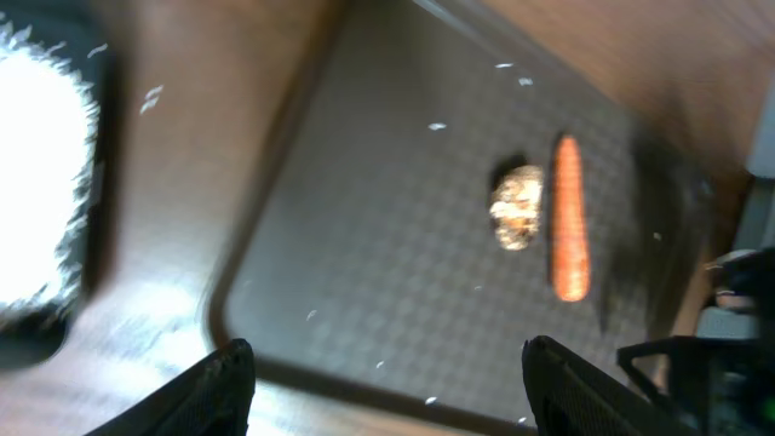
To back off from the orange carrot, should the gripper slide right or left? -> Left.
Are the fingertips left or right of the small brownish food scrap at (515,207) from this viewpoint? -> Left.
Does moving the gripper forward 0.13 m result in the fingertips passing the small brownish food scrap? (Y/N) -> N.
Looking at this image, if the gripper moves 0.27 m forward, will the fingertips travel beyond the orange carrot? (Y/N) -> Y.
